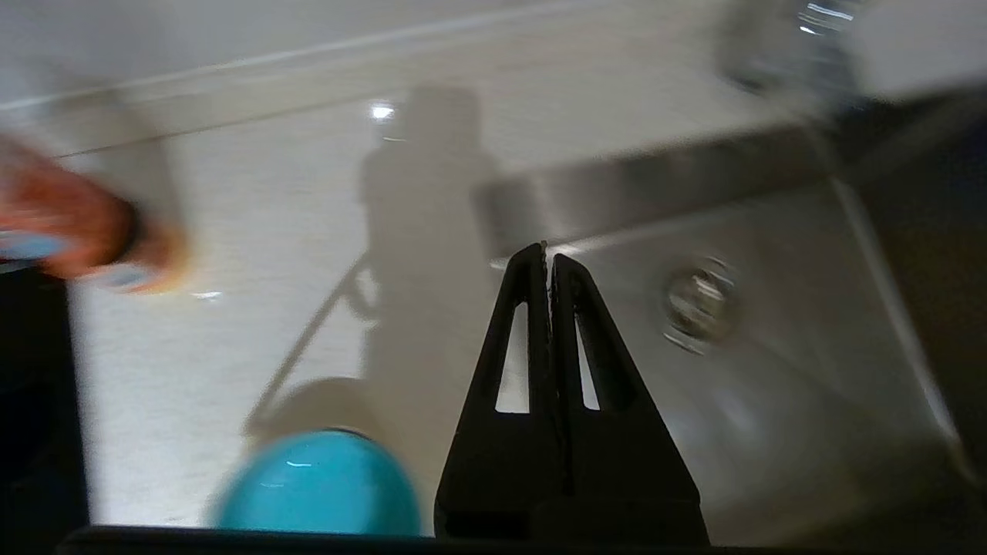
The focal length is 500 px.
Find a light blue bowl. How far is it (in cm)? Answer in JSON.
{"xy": [324, 484], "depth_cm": 32.1}
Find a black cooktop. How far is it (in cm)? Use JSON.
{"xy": [42, 475], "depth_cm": 31.5}
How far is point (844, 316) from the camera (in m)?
0.628
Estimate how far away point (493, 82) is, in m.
0.424
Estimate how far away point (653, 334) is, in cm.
61.0
